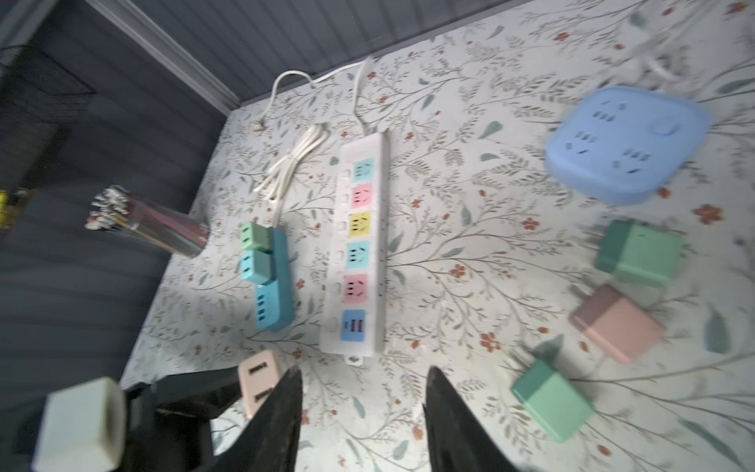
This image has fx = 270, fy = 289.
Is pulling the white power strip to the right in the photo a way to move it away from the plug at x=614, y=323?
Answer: no
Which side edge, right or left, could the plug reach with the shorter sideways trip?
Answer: right
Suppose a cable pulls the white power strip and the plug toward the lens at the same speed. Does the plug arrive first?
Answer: yes
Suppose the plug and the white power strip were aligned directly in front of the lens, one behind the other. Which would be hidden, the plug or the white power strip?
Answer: the white power strip
